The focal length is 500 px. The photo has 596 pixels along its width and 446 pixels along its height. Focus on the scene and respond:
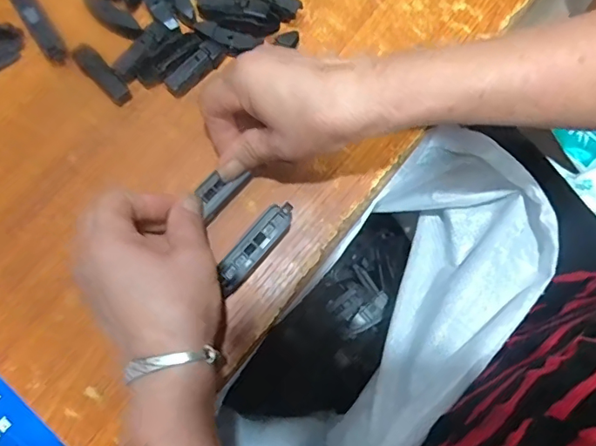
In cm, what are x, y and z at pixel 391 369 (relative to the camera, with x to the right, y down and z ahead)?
(7.1, 11.1, 37.9)

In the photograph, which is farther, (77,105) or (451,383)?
(77,105)

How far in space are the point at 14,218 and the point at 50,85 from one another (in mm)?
105

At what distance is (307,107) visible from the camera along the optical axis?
282mm

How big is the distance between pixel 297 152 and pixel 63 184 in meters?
0.176

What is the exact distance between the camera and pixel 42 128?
14.56 inches

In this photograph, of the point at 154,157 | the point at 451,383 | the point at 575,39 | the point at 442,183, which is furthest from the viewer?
the point at 442,183

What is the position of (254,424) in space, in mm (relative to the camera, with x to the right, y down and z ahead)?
(-39, 181, 449)

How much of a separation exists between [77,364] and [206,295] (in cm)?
12.3

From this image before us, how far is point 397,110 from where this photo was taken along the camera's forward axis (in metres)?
0.276

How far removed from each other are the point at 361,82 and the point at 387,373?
222mm

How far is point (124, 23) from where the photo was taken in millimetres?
369

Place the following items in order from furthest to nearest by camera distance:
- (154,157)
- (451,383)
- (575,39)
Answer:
(154,157)
(451,383)
(575,39)

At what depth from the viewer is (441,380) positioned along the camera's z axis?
332 millimetres

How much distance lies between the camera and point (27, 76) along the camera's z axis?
379 mm

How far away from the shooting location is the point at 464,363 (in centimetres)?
33.3

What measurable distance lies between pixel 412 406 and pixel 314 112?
19.9cm

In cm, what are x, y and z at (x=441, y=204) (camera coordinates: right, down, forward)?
(12.0, -1.6, 41.8)

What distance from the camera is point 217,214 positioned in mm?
346

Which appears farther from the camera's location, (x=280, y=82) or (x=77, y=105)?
(x=77, y=105)

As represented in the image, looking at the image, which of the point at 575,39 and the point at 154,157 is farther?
the point at 154,157

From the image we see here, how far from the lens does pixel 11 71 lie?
379 mm

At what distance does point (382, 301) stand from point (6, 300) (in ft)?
1.026
